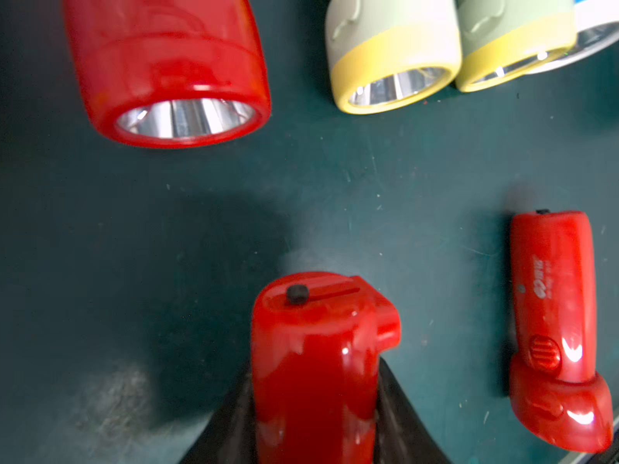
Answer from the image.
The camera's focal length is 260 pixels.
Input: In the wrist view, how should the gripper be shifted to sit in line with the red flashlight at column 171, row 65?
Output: I'd say 3.0 centimetres to the left and 9.1 centimetres up.
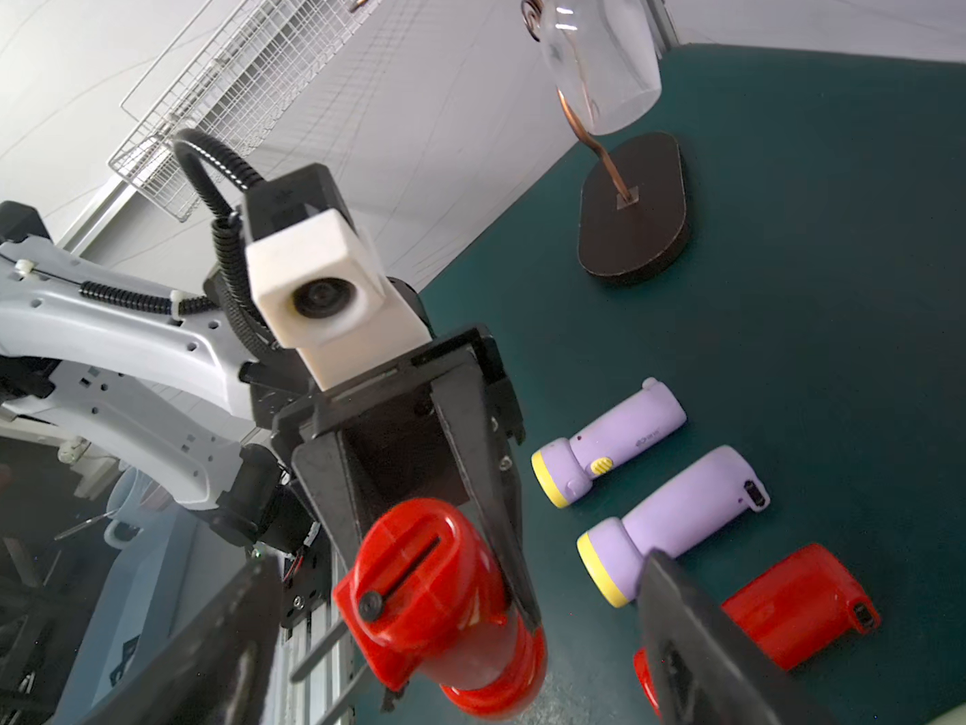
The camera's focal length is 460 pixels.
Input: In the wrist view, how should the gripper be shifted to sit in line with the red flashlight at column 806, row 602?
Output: I'd say 16.1 centimetres to the right and 11.3 centimetres down.
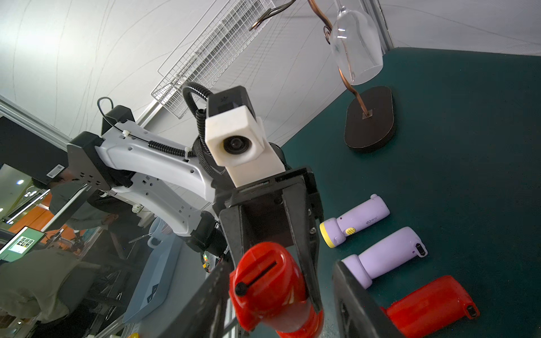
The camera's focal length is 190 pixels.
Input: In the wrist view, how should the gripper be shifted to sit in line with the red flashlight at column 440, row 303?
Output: I'd say 18.3 centimetres to the right and 13.7 centimetres down.
